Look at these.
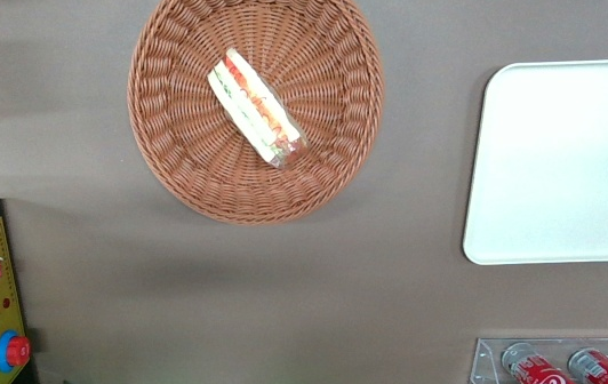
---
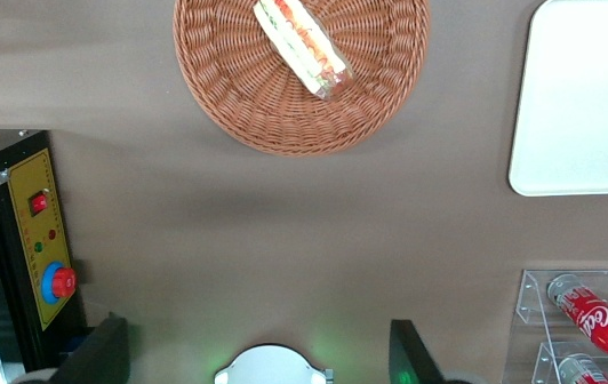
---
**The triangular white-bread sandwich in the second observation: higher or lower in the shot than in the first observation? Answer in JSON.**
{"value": "higher"}

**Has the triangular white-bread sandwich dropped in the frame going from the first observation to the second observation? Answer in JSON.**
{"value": "no"}

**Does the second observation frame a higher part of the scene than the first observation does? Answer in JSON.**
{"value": "no"}

